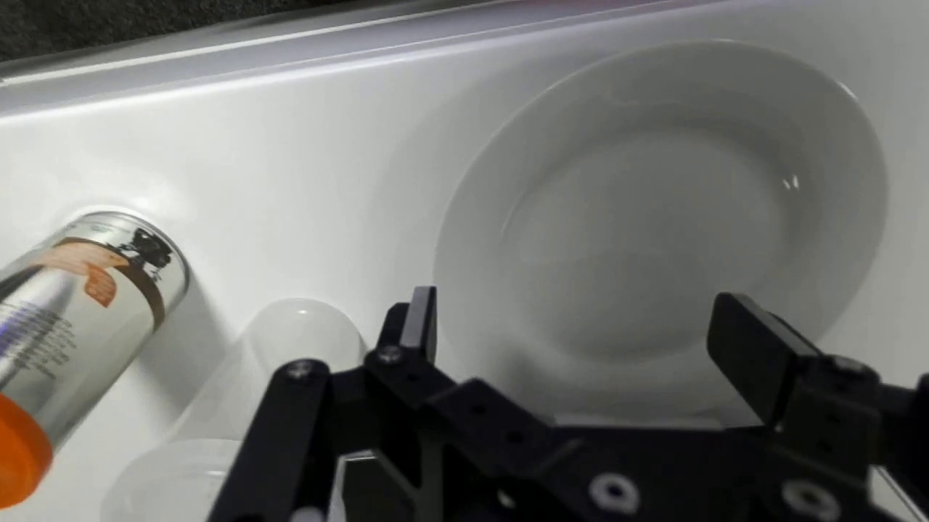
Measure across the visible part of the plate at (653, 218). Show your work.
Physical size ≈ 24.2 cm
Edges: (442, 227), (880, 238)
Size in the image = √((880 − 442)² + (238 − 227)²) = 438 px
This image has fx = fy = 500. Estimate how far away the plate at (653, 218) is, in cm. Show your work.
Distance = focal length × physical size / size in the image = 500 × 24.2 / 438 = 27.6 cm
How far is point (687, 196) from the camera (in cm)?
27.1
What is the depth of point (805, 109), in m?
0.238
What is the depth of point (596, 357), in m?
0.330
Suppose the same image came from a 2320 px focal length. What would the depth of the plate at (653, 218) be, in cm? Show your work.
Distance = focal length × physical size / size in the image = 2320 × 24.2 / 438 = 128.2 cm
